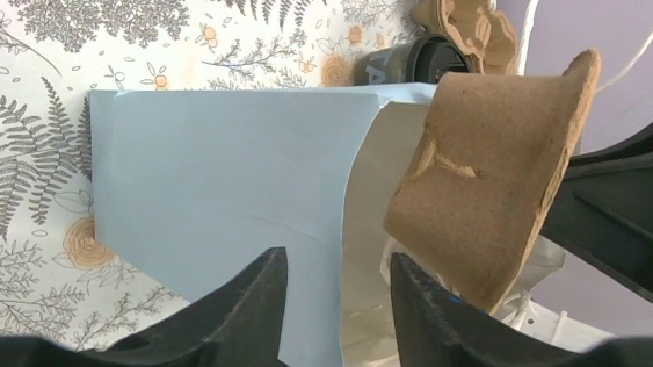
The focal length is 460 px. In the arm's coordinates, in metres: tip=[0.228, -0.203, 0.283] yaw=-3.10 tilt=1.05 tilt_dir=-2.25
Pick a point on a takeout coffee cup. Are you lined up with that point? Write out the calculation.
Takeout coffee cup: at (423, 59)
Where the gripper would land if lowered straight down: (62, 191)
Offset right in the picture ≈ 0.288 m
Offset up in the picture ≈ 0.110 m
Picture right, in the arm's axes = (cos(yaw), sin(yaw)) = (cos(-3.10), sin(-3.10)) = (-0.999, -0.042)
Picture up, in the arm's axes = (-sin(yaw), cos(yaw)) = (0.042, -0.999)
Move = offset right × picture right + offset up × picture up = 0.288 × (-0.999, -0.042) + 0.110 × (0.042, -0.999) = (-0.283, -0.122) m
Target = tip + move = (0.228, -0.203) + (-0.283, -0.122) = (-0.055, -0.325) m
Length of the move = √((-0.283)² + (-0.122)²) = 0.308 m
Lined up (within 0.02 m)? 0.308 ≥ 0.02, so no
